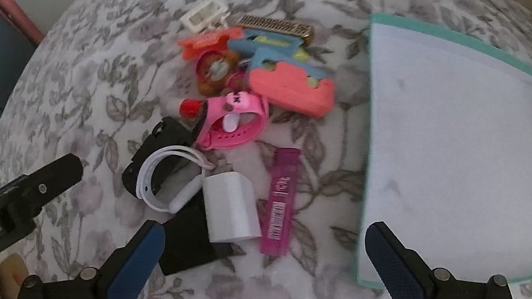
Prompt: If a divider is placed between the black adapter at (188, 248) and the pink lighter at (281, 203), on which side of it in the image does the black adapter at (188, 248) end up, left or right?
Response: left

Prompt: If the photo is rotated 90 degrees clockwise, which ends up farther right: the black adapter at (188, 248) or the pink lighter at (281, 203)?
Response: the pink lighter

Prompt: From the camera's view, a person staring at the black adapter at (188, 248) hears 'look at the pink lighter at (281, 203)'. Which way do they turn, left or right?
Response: right

